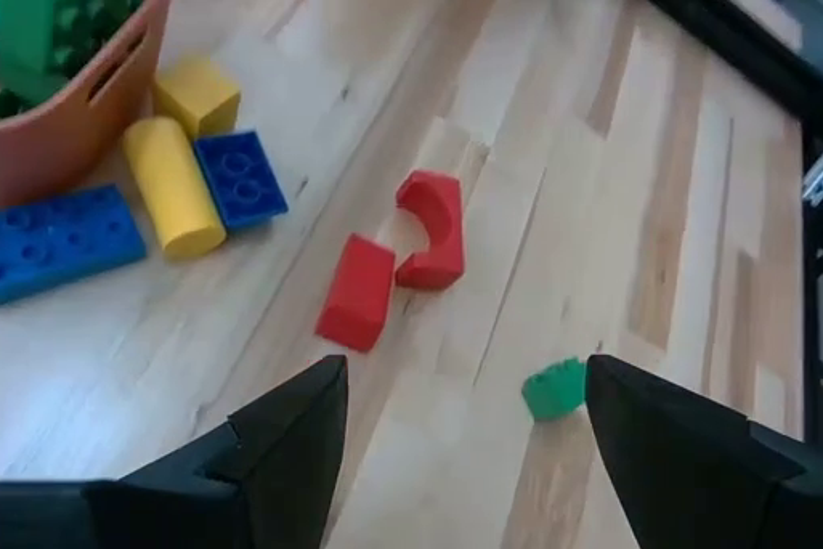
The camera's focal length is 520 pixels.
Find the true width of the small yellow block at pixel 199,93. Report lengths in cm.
Maybe 4.0 cm.
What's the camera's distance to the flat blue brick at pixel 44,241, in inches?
It's about 8.4 in away.
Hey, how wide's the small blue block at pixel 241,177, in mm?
31 mm
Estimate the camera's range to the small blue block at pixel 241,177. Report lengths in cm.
Around 25.7 cm.
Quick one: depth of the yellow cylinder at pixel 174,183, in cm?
23.5 cm.
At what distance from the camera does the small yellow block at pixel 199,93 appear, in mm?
252 mm or so.
